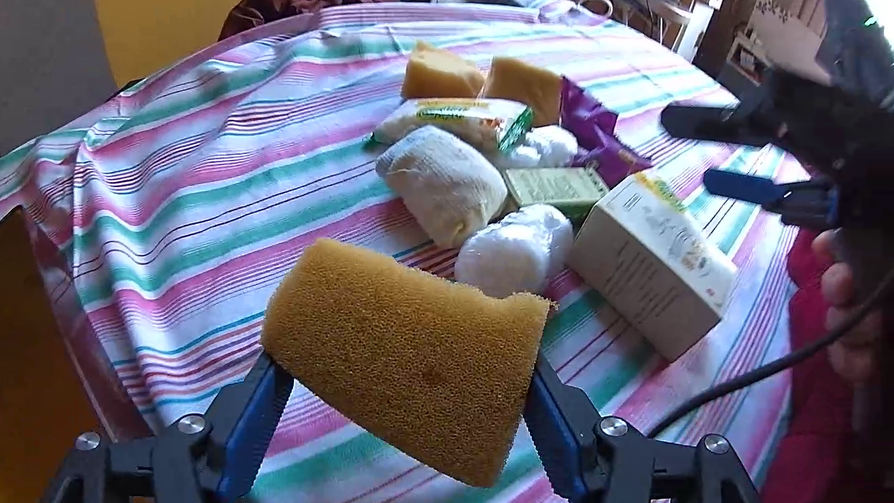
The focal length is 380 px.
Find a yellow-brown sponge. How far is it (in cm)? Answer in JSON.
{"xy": [411, 345], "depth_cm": 9.7}
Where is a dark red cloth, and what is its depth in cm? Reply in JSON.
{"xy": [284, 4], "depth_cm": 50.2}
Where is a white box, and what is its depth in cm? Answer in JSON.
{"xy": [654, 270], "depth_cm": 17.0}
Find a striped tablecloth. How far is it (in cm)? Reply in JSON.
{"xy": [165, 208], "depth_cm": 22.0}
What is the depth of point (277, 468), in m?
0.135
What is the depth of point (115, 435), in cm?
13.7
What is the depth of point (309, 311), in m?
0.103
